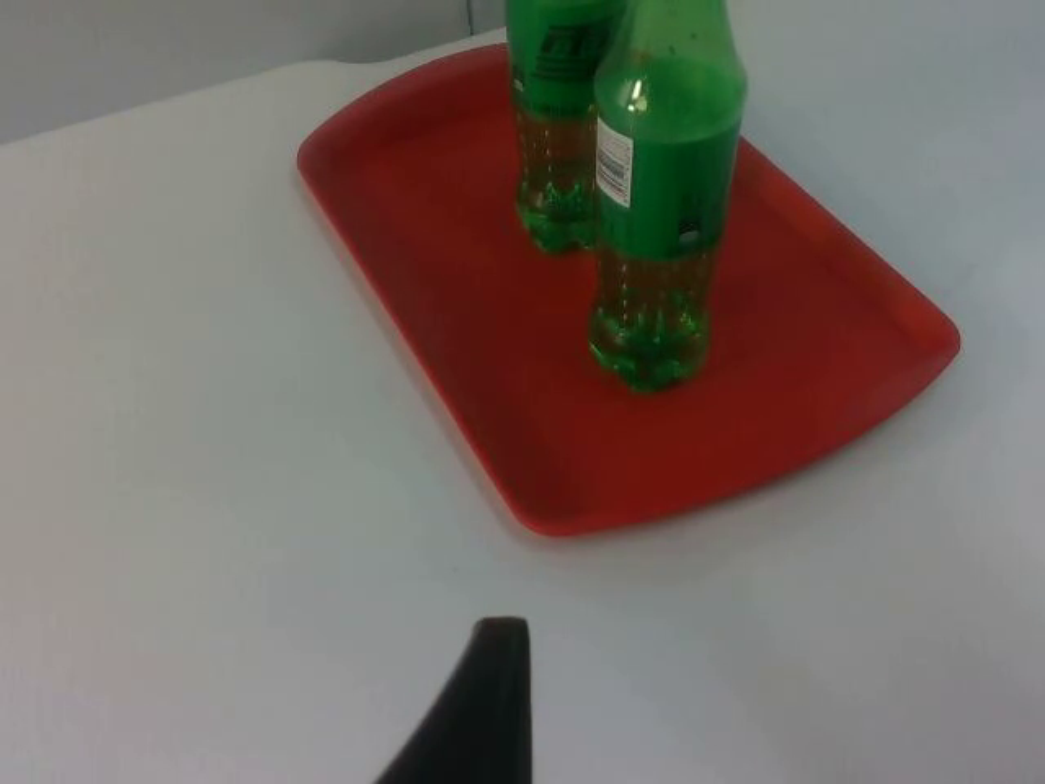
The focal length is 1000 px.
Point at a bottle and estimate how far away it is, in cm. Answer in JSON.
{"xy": [670, 80], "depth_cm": 39.3}
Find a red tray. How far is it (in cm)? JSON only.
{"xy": [825, 343], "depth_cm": 53.3}
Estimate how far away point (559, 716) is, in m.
0.406
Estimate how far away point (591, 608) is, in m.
0.437
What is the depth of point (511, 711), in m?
0.088
